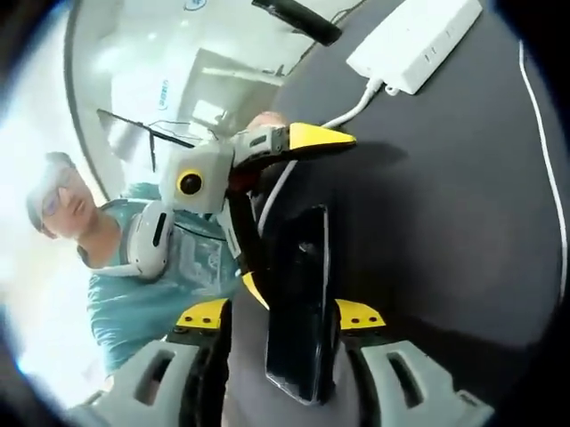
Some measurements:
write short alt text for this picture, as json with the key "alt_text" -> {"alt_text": "fisheye view of yellow-tipped grippers around a glossy black slab over a dark table, with a person in a teal shirt nearby"}
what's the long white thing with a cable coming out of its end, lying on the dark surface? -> looks like a power strip
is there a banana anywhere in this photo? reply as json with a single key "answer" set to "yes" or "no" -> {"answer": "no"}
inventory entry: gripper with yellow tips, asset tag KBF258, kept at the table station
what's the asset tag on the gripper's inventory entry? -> KBF258
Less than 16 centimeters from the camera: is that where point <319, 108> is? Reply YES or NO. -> NO
